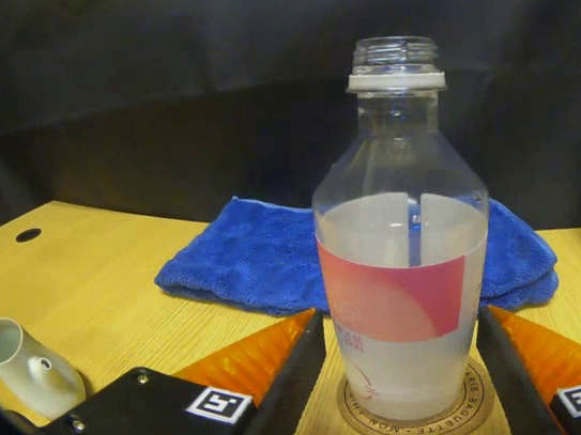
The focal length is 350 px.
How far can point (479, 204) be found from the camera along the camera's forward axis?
3.42 inches

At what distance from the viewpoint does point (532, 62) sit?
0.750 ft

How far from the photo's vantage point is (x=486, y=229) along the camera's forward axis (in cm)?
9.0

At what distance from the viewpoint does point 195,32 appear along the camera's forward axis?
12.86 inches

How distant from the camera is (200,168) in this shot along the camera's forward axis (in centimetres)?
41.4

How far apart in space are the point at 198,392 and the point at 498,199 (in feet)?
1.123

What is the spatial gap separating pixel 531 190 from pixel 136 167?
51.2cm

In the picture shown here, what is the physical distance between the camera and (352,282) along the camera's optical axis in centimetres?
9.6

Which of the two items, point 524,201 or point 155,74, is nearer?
point 524,201

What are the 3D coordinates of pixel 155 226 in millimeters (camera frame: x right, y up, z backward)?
(-198, -20, -466)

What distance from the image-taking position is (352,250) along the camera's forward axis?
92 millimetres

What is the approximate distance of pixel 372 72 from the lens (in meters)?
0.084

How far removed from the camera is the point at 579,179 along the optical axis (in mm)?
263

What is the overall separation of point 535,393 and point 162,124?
1.477 ft

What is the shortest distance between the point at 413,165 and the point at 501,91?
0.263 meters

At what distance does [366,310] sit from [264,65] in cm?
30.9

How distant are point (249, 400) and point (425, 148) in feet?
0.319

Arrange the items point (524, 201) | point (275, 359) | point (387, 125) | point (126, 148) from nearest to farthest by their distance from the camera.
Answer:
point (387, 125)
point (275, 359)
point (524, 201)
point (126, 148)

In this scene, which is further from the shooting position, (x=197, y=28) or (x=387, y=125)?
(x=197, y=28)

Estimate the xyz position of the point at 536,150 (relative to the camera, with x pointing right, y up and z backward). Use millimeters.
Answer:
(245, 73, -269)

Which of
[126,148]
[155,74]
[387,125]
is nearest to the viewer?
[387,125]

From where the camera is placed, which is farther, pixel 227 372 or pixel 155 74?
pixel 155 74

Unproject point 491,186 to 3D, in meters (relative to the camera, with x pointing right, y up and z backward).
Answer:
(0.207, 0.033, -0.305)
